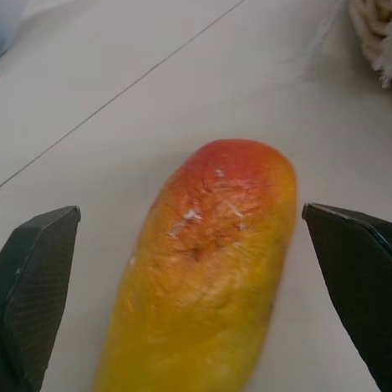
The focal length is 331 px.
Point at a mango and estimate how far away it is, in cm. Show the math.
Position in the image: (209, 268)
Edge pixels: (133, 255), (275, 293)
Span in pixels = sqrt((275 - 133)^2 + (293 - 255)^2) = 147 px
Physical span ≈ 4.9 cm
Distance = focal length * physical span / span in pixels = 331 * 4.9 / 147 = 11.0 cm
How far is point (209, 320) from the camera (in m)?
0.096
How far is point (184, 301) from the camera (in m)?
0.097
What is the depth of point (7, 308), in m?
0.057
